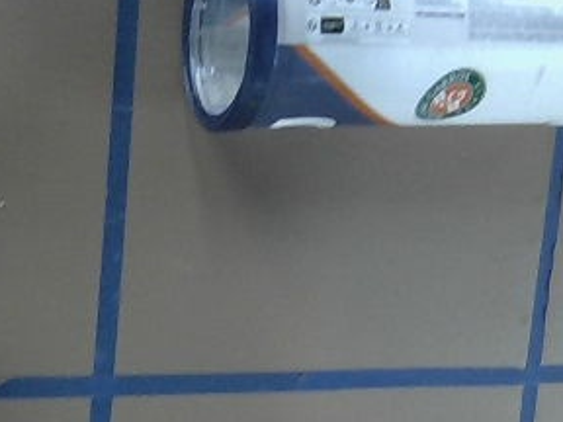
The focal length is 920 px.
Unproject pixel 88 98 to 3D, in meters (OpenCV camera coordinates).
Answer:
(-0.081, -0.048, 0.384)

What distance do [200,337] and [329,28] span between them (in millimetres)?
150

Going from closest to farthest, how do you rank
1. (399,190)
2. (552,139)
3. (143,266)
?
(143,266) → (399,190) → (552,139)

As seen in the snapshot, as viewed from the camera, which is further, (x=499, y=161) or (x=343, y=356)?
(x=499, y=161)

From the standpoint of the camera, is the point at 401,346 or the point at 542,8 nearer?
the point at 542,8

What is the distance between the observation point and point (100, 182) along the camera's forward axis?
389mm

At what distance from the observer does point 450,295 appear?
1.555 ft

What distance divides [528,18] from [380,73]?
0.232 ft

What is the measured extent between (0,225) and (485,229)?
0.245m

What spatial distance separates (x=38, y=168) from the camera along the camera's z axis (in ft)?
1.234

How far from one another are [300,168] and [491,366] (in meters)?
0.154

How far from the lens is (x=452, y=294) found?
1.557 feet

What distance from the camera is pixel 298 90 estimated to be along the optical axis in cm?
35.5

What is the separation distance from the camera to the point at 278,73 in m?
0.347

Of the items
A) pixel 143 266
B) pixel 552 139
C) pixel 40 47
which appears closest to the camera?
pixel 40 47

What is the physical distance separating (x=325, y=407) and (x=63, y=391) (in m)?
0.131

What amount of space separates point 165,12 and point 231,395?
17.5cm

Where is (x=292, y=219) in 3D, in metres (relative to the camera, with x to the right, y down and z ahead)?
(0.005, 0.004, 0.431)

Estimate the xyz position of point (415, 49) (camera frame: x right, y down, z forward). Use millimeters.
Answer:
(51, -62, 371)

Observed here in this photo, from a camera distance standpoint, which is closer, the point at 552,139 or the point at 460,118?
the point at 460,118

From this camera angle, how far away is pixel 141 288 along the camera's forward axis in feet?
1.311

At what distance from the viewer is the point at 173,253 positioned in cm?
40.5

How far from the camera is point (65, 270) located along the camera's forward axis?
38.4cm
